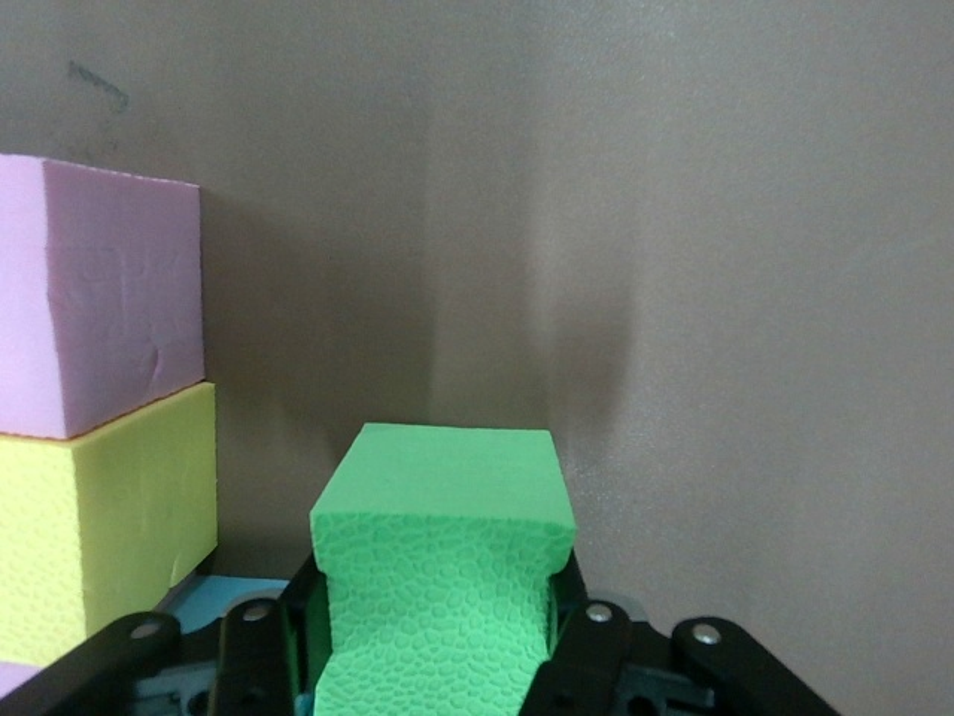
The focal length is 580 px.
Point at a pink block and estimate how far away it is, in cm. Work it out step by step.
Location: (100, 275)
Endpoints: (102, 170), (102, 422)
Apparent size = 422 - 170 = 252 px
Actual size ~ 6.1 cm
Depth = focal length * actual size / apparent size = 580 * 6.1 / 252 = 14.0 cm
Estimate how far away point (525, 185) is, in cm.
17.0
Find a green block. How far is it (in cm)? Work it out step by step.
Location: (441, 525)
Endpoints: (324, 569), (558, 569)
Apparent size = 558 - 324 = 234 px
Actual size ~ 5.2 cm
Depth = focal length * actual size / apparent size = 580 * 5.2 / 234 = 12.9 cm
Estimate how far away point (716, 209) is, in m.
0.17
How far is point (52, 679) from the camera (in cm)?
9.4
